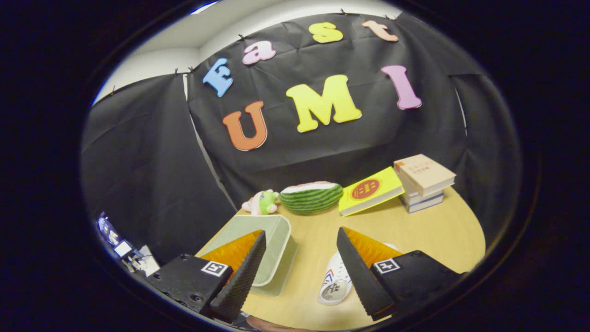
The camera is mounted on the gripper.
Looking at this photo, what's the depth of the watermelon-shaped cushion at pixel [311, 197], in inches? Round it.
About 24 in.
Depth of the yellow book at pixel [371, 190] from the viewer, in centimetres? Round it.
About 55 cm.
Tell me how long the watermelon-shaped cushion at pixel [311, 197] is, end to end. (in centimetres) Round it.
About 28 cm.
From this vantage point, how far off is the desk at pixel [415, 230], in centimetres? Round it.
About 34 cm.
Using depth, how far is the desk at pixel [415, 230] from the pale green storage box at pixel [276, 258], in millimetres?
About 455 mm.
